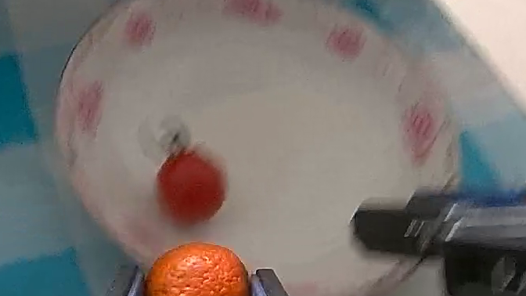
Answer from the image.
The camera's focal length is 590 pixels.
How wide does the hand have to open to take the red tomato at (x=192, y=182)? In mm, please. 29 mm
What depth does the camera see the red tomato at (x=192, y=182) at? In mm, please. 239 mm
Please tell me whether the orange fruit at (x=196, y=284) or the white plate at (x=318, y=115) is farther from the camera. the white plate
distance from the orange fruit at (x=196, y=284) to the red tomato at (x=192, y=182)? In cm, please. 10.0 cm
